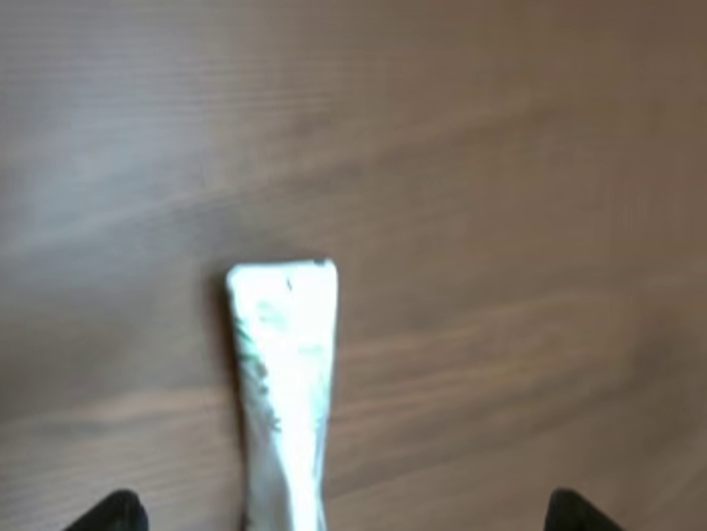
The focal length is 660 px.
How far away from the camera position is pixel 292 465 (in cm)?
30.1

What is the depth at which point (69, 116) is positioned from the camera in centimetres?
29.1

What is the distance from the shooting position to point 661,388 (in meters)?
0.49

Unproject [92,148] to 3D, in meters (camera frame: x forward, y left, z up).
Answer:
(0.296, 0.118, 0.053)

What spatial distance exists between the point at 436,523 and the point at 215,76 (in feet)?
0.94

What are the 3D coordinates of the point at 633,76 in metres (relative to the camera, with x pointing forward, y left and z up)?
(0.459, -0.190, 0.129)

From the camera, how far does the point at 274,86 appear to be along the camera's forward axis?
13.24 inches

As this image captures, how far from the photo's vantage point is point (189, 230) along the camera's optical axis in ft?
1.04

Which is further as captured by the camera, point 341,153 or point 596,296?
point 596,296

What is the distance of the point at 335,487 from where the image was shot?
363mm

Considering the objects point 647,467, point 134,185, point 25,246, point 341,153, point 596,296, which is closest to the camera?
point 25,246

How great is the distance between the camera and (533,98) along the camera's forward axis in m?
0.42

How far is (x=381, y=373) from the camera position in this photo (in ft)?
1.23

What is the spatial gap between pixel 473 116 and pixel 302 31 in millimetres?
115

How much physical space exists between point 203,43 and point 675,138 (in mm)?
346

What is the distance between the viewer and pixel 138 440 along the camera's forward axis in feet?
1.02

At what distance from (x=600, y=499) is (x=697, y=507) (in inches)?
4.50

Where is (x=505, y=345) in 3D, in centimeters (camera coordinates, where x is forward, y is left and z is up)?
(41.6, -9.5, -5.1)

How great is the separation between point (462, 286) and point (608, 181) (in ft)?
0.46

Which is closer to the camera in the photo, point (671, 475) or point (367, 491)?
point (367, 491)

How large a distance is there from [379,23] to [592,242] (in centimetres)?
20.5

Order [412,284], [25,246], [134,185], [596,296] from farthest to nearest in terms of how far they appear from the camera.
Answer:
[596,296] > [412,284] > [134,185] > [25,246]

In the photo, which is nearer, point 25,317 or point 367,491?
point 25,317
